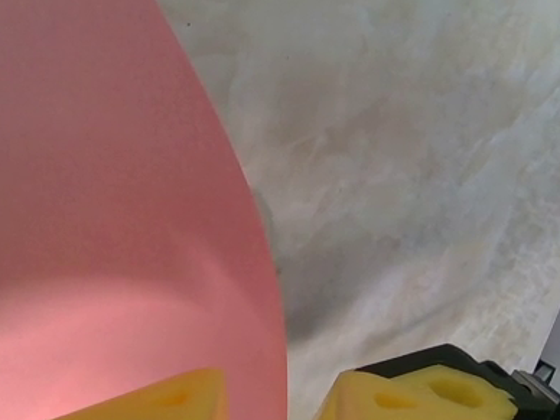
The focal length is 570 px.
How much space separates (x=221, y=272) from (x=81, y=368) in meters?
0.040

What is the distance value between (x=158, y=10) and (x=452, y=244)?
0.649 ft

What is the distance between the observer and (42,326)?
11.3 centimetres

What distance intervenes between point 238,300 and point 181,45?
0.073 meters

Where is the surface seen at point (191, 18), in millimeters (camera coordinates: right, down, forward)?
(-18, -38, 112)

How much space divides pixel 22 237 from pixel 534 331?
0.479 meters

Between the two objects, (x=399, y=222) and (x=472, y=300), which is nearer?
(x=399, y=222)

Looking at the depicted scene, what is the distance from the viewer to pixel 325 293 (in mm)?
196

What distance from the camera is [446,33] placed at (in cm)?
18.6

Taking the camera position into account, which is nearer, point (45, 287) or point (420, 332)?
point (45, 287)

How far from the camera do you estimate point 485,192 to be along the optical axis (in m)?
0.270

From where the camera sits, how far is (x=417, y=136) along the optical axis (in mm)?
199

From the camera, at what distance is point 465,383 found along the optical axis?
130 millimetres

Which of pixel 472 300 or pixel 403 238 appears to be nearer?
pixel 403 238

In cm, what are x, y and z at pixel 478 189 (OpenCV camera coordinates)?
(9.2, -0.9, 26.3)

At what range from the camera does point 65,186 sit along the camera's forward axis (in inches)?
4.13

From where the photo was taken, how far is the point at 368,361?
24.8cm
